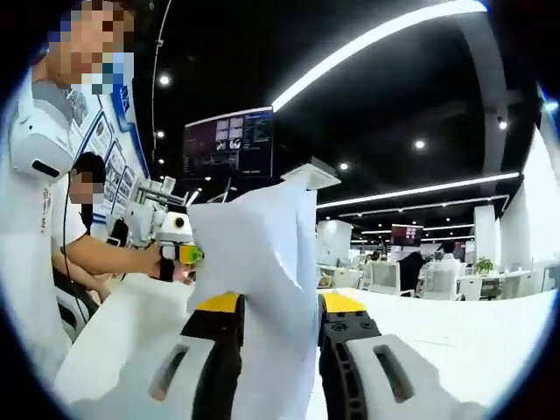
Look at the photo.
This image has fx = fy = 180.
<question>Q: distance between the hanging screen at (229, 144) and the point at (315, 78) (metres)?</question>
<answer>1.32 m.</answer>
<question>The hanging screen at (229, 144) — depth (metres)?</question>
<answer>0.89 m.</answer>
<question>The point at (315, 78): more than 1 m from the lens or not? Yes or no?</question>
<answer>Yes.</answer>
